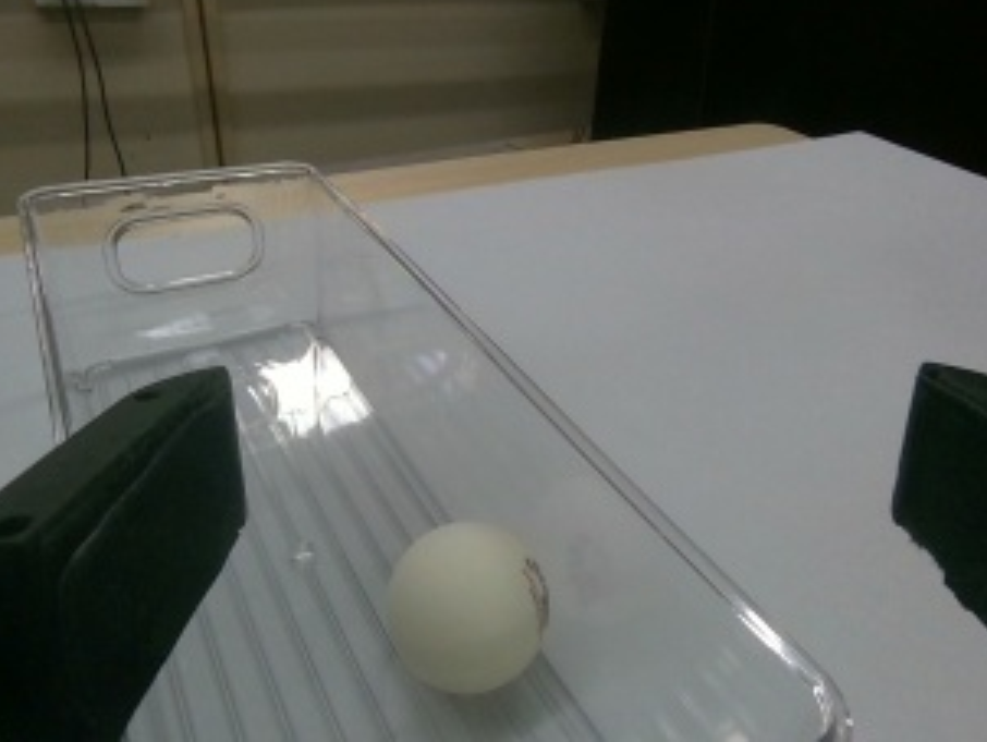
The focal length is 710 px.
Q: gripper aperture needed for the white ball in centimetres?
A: 3.8
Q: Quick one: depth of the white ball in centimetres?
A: 16.5
